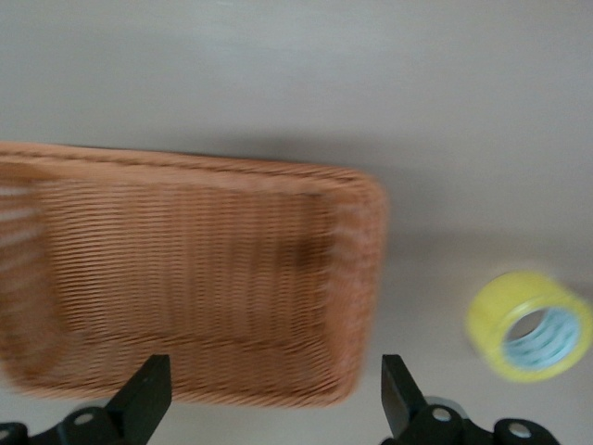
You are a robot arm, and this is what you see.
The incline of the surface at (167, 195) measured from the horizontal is 6 deg.
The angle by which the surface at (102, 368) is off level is 68 deg.
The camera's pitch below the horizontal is 70 deg.
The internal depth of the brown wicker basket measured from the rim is 5.8 centimetres.
